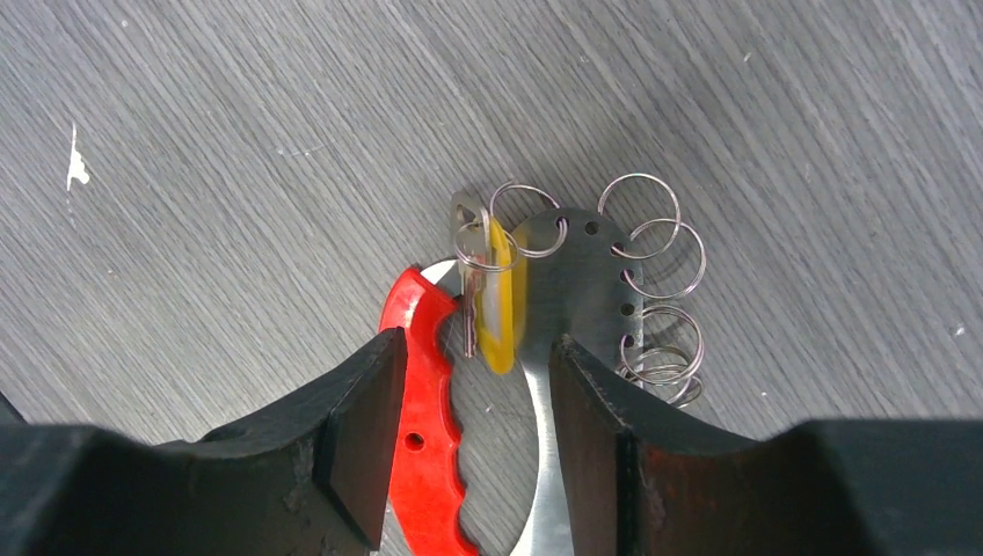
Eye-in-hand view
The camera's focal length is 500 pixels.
<question>I want to know the distance between the gripper fingertips and the yellow key tag. Measure in cm.</question>
<answer>About 0.8 centimetres from the yellow key tag.</answer>
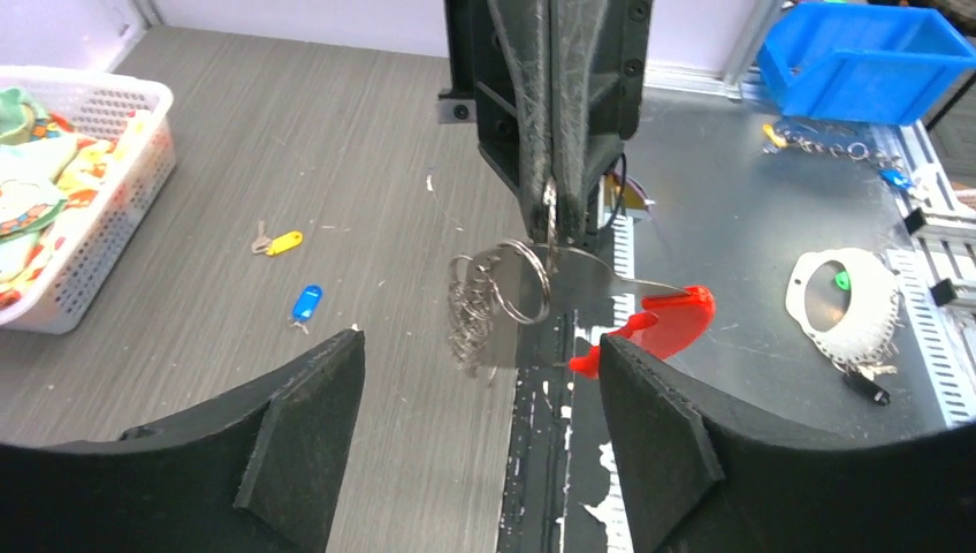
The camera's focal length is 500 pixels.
<question>I want to know the distance between the gripper fingertips and the red tag at (672, 322). Measure in cm.</question>
<answer>About 6.4 centimetres from the red tag at (672, 322).</answer>
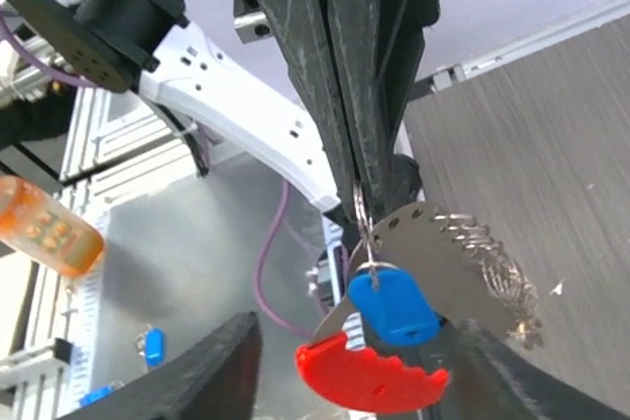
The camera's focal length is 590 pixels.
<question>I want to know the distance between the gripper fingertips and the blue-tagged key at (386, 296). Measure in cm.</question>
<answer>About 4.8 centimetres from the blue-tagged key at (386, 296).</answer>
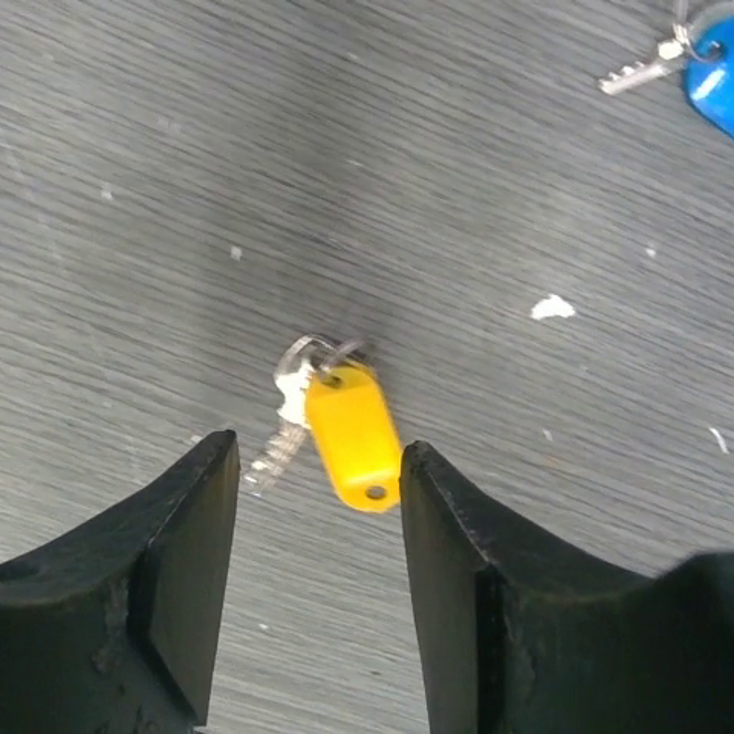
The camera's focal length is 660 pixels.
<question>I want to know the distance between the gripper fingertips and the yellow tag. Measure in cm.</question>
<answer>About 2.9 centimetres from the yellow tag.</answer>
